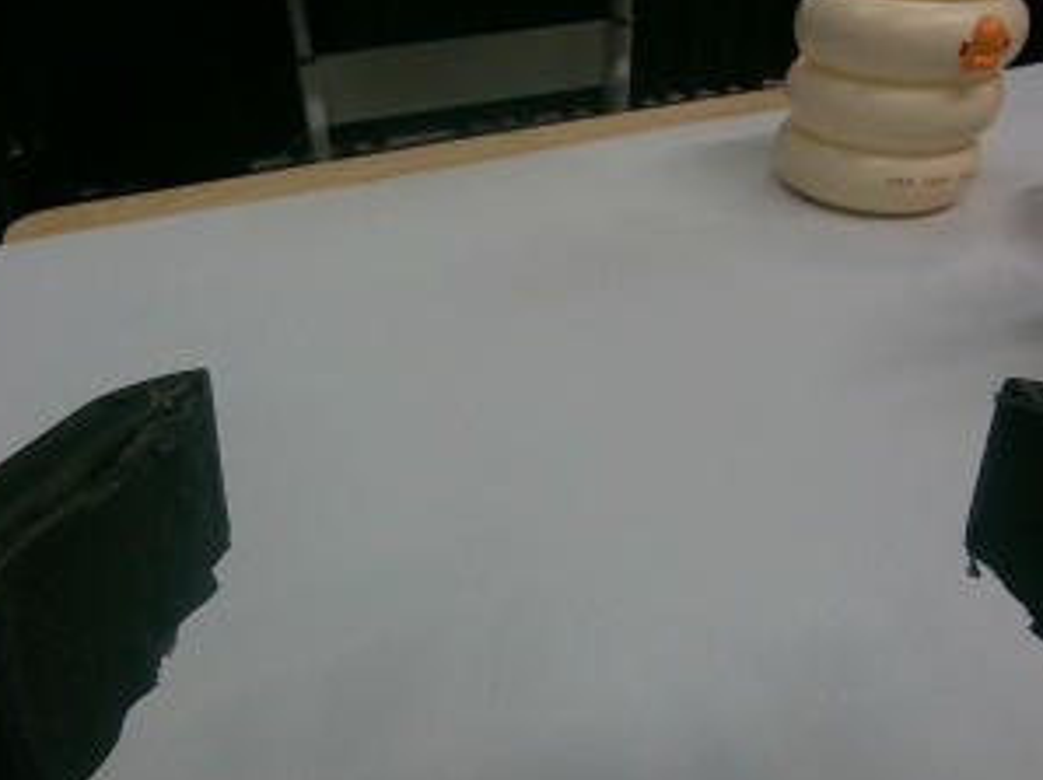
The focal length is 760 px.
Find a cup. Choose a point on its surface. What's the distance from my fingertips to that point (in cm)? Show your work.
Where the fingertips would meet: at (589, 426), depth ≈ 11.4 cm
Cup: at (908, 36), depth ≈ 33.2 cm
Forward = object depth − fingertip depth = 33.2 − 11.4 = 21.8 cm
Right of the fingertips ≈ 15.9 cm
Down from the fingertips ≈ -15.7 cm
Distance = √(forward² + right² + down²) = √(21.8² + 15.9² + (-15.7)²) = 31.2 cm
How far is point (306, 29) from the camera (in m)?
1.557
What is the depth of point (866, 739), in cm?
16.7
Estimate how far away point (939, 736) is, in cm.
16.7
